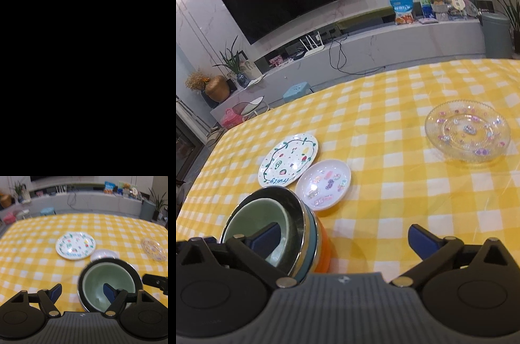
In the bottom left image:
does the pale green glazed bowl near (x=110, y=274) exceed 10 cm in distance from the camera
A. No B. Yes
B
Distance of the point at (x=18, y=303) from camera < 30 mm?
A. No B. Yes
A
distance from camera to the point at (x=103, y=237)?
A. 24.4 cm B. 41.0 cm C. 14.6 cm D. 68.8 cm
B
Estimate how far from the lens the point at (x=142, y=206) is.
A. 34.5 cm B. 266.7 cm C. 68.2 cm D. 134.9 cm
D
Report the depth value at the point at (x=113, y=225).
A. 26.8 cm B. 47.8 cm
B
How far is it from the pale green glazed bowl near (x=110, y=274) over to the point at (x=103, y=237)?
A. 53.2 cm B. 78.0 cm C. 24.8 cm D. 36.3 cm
C
